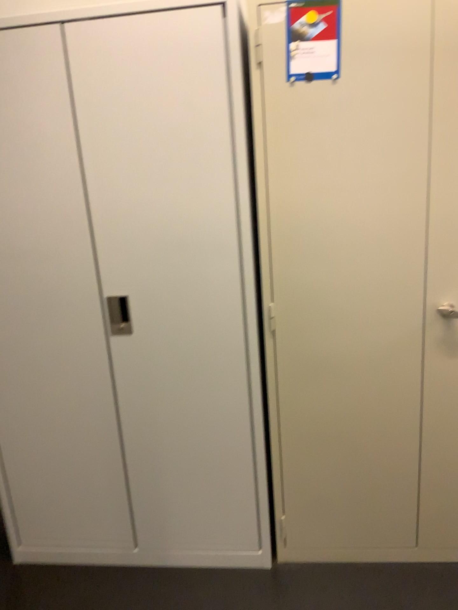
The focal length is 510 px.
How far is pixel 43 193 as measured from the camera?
1.59 m

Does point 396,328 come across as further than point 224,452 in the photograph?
No

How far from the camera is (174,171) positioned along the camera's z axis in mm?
1518

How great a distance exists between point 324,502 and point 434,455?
42cm

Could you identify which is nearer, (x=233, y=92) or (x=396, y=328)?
(x=233, y=92)

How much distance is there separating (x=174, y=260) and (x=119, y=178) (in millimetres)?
294

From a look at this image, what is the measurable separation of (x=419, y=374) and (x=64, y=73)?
4.69 feet

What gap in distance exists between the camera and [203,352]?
1673 mm

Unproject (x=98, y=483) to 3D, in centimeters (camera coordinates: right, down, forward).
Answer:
(-47, 68, 186)

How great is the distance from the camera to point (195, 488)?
71.5 inches

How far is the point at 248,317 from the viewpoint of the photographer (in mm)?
1721

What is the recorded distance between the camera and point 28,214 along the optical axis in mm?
1611

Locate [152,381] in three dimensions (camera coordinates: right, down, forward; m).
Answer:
(-0.25, 0.28, 1.72)

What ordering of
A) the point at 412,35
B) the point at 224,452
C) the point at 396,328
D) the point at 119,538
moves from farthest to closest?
the point at 119,538
the point at 224,452
the point at 396,328
the point at 412,35

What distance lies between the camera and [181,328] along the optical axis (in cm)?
166

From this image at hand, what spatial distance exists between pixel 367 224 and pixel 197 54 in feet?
2.28

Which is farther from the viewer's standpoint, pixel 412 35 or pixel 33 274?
pixel 33 274

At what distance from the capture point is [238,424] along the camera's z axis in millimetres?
1738

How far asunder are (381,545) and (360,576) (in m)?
0.13

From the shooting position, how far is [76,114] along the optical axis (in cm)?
150

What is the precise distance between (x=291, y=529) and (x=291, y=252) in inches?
39.9

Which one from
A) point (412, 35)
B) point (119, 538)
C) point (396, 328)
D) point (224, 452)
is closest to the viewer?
point (412, 35)

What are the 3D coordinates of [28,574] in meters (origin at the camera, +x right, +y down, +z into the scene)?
(-0.74, 1.02, 1.89)
